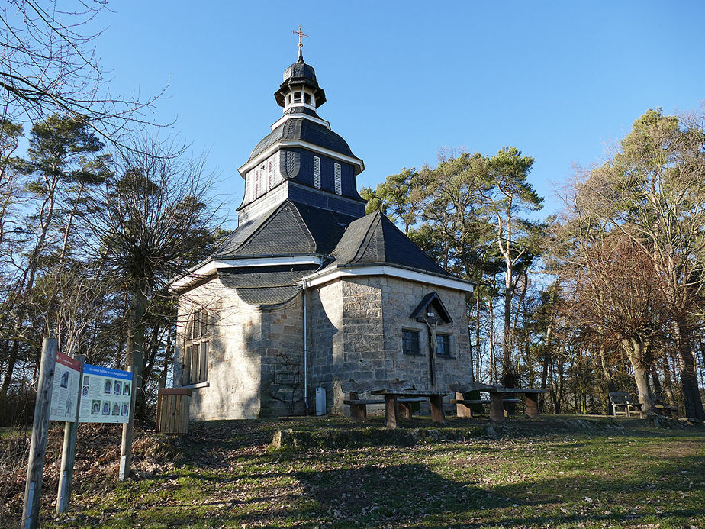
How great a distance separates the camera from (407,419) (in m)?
13.2

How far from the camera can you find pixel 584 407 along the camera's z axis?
94.9 feet

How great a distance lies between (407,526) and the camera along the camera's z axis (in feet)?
19.9

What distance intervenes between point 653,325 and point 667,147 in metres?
8.93

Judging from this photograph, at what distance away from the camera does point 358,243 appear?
17.2m

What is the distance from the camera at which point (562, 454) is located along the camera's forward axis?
942cm

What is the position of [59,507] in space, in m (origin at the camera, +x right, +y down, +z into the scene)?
(-3.74, 3.10, 6.88)

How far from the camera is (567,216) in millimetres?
24047

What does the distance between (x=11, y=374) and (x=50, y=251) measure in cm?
487

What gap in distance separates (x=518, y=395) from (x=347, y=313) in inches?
389

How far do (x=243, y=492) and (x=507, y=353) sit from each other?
20271mm

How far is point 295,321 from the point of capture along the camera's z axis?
54.9 ft

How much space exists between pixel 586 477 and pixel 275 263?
41.9ft

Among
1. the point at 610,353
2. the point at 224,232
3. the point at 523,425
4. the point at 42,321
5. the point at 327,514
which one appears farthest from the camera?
the point at 224,232

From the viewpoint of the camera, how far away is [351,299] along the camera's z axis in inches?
619

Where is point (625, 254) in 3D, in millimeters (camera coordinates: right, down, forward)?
(10444, -380, 20594)

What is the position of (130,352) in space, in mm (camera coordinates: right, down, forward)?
(-4229, 1668, 10227)

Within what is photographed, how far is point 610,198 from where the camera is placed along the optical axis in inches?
900

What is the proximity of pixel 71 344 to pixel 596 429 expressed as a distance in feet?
39.3

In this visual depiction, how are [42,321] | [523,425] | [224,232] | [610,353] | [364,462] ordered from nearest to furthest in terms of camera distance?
[364,462] < [523,425] < [42,321] < [610,353] < [224,232]

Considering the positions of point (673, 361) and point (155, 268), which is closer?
point (155, 268)

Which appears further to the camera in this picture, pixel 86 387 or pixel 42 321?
pixel 42 321

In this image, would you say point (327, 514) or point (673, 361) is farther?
point (673, 361)
